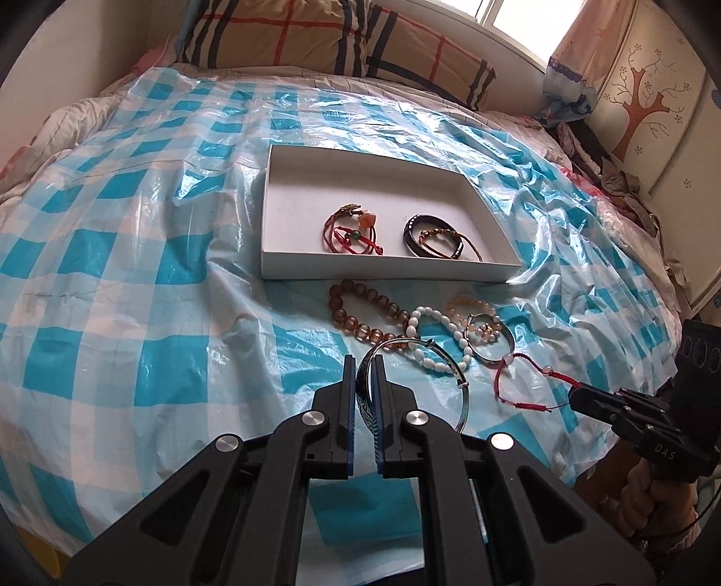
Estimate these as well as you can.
- Give a pixel on a white box, and its distance along the optical axis in inches.
- column 383, row 271, 9.8 inches
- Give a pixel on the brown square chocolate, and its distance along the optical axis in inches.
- I can't spot any brown square chocolate.
- Point column 485, row 86 and point column 390, row 282: which one is nearer to the camera?
- I'd say point column 390, row 282.
